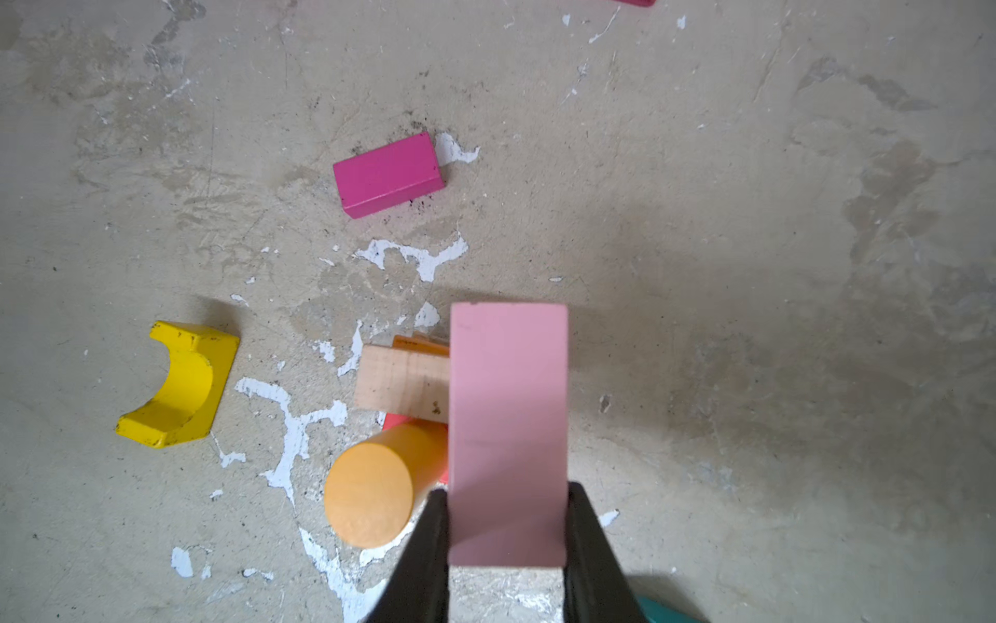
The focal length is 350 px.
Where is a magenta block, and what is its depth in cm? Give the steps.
Position in the image: (392, 174)
Opposite edges: (339, 193), (436, 159)
Span in pixels = √((436 - 339)² + (193 - 159)²) = 103 px
Physical span ≈ 5.9 cm
Distance from the camera = focal length · physical span / span in pixels = 350 · 5.9 / 103 = 20.0 cm
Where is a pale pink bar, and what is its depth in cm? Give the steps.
Position in the image: (506, 502)
Opposite edges: (449, 433), (566, 435)
Span in pixels = √((566 - 449)² + (435 - 433)²) = 117 px
Physical span ≈ 2.8 cm
Distance from the camera = focal length · physical span / span in pixels = 350 · 2.8 / 117 = 8.4 cm
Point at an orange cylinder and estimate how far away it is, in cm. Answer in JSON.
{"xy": [382, 476], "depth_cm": 11.0}
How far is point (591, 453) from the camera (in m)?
0.19
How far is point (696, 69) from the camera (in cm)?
21.4
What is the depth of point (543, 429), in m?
0.09
